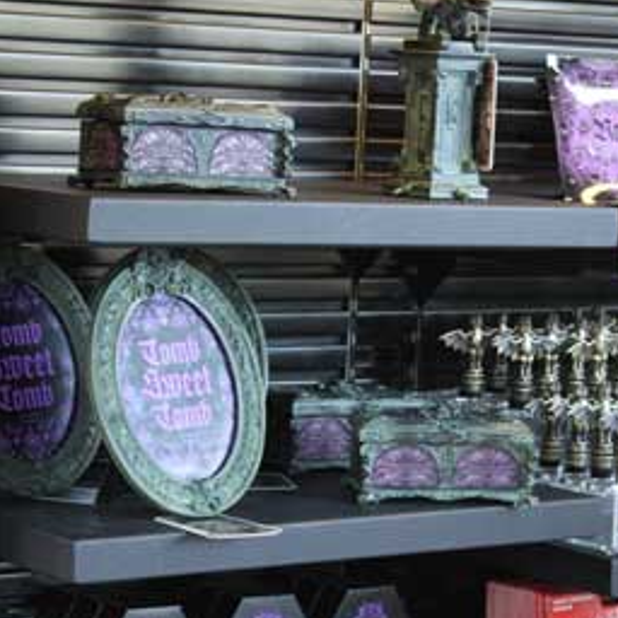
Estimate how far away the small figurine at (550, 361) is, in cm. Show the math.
Edges: (555, 312), (548, 398)
Physical size ~ 10.5 cm
Size in pixels = sqrt((555 - 548)**2 + (398 - 312)**2) = 86 px
Focal length ~ 2420 px
Distance = focal length * physical size / size in pixels = 2420 * 10.5 / 86 = 295.5 cm
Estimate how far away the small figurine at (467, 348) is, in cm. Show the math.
Edges: (457, 328), (483, 393)
Physical size ~ 8.5 cm
Size in pixels = sqrt((483 - 457)**2 + (393 - 328)**2) = 70 px
Distance = focal length * physical size / size in pixels = 2420 * 8.5 / 70 = 293.9 cm
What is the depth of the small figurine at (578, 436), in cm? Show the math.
Edges: (580, 399), (579, 475)
Physical size ~ 9.2 cm
Size in pixels = sqrt((580 - 579)**2 + (475 - 399)**2) = 76 px
Distance = focal length * physical size / size in pixels = 2420 * 9.2 / 76 = 292.9 cm
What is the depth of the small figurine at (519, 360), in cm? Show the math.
Edges: (512, 328), (530, 402)
Physical size ~ 9.2 cm
Size in pixels = sqrt((530 - 512)**2 + (402 - 328)**2) = 76 px
Distance = focal length * physical size / size in pixels = 2420 * 9.2 / 76 = 292.9 cm
